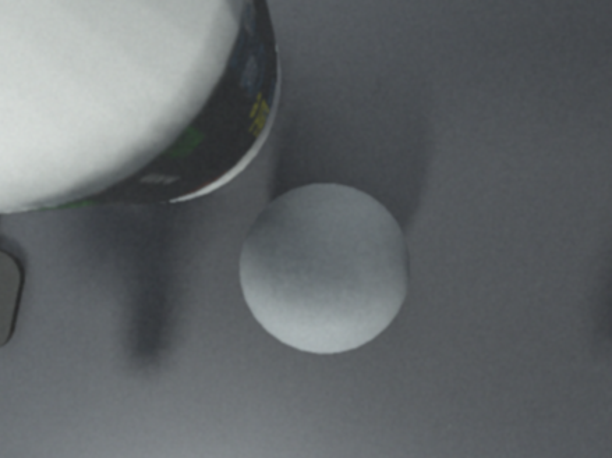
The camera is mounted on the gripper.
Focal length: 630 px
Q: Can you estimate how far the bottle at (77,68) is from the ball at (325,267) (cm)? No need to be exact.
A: About 7 centimeters.
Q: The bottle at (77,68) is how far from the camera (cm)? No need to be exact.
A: Its depth is about 5 centimeters.
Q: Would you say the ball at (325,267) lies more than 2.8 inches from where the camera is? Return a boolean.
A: true
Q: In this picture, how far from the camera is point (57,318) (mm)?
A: 151 millimeters.
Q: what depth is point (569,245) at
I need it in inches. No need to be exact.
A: 6 inches or so.
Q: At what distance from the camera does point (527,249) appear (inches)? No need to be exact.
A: About 6 inches.
